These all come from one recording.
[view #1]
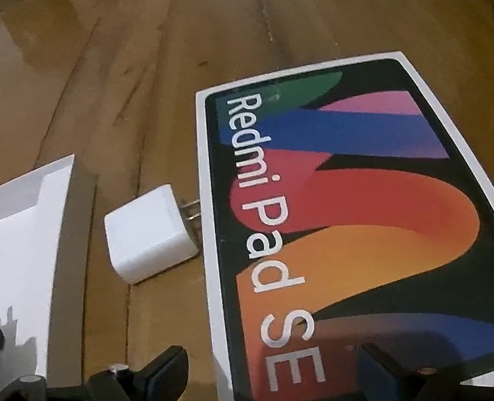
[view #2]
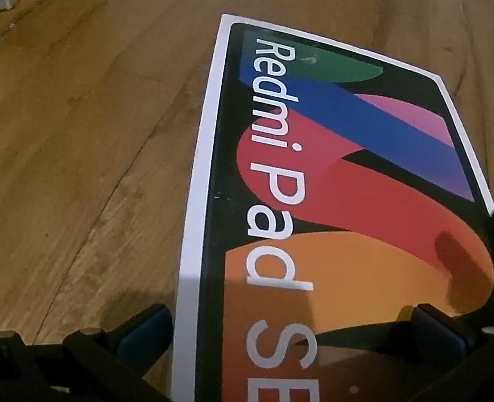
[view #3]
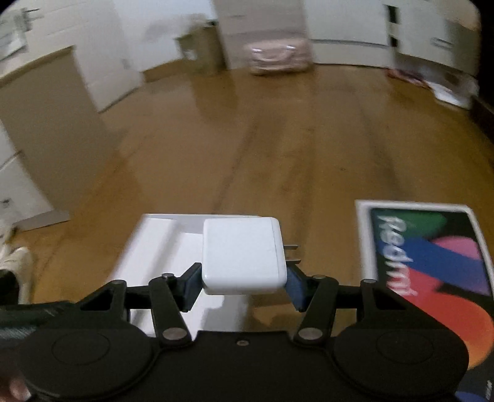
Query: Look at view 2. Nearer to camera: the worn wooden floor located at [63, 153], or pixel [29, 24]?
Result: Comparing the worn wooden floor located at [63, 153] with pixel [29, 24], the nearer to the camera is the worn wooden floor located at [63, 153].
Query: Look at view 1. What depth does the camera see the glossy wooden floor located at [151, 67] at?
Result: The glossy wooden floor located at [151, 67] is at a depth of 45.3 cm.
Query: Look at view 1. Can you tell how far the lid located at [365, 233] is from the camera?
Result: Seen from the camera, the lid located at [365, 233] lies at a depth of 20.6 cm.
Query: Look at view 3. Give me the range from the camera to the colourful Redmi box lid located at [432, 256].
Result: The colourful Redmi box lid located at [432, 256] lies at roughly 17.2 cm from the camera.
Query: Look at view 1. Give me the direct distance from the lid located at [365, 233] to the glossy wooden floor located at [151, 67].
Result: The 3D distance between the lid located at [365, 233] and the glossy wooden floor located at [151, 67] comes to 35.1 cm.
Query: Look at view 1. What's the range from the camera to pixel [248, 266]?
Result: Relative to the camera, pixel [248, 266] sits at a depth of 20.9 cm.
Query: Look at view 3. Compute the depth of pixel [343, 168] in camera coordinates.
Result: Pixel [343, 168] lies at roughly 35.1 cm from the camera.
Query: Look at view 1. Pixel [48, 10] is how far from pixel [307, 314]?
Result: In the real scene, pixel [307, 314] and pixel [48, 10] are separated by 94.2 cm, point to point.
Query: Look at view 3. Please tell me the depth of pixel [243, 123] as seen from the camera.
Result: Pixel [243, 123] is at a depth of 53.3 cm.
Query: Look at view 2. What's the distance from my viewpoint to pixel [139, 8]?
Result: Pixel [139, 8] lies at roughly 34.0 cm from the camera.
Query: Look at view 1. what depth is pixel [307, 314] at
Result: The z-distance from the camera to pixel [307, 314] is 18.5 cm.
